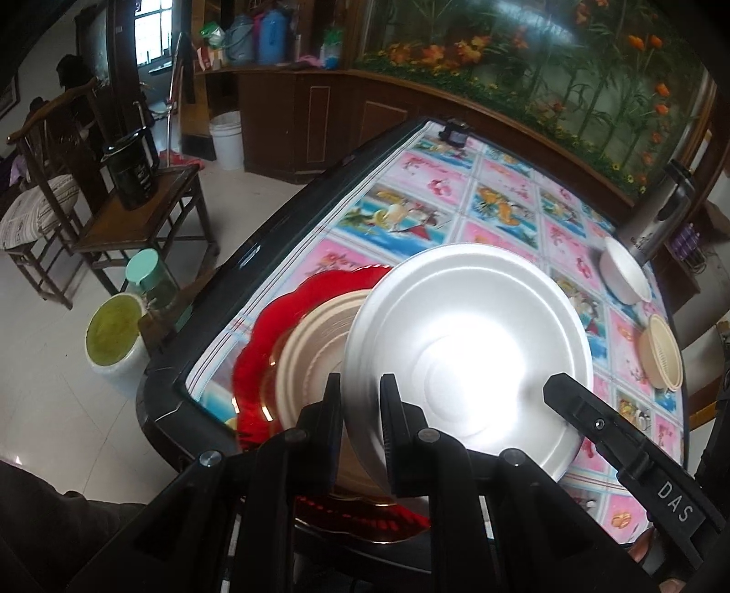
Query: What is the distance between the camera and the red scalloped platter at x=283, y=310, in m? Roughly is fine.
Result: approx. 0.20 m
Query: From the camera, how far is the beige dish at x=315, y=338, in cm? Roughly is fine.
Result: approx. 18 cm
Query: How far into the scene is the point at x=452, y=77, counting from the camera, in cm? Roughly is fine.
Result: approx. 94 cm
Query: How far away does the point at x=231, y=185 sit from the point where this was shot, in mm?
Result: approx. 1501 mm
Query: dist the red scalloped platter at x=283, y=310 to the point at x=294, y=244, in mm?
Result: approx. 122 mm
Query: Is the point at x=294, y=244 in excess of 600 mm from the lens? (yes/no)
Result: no
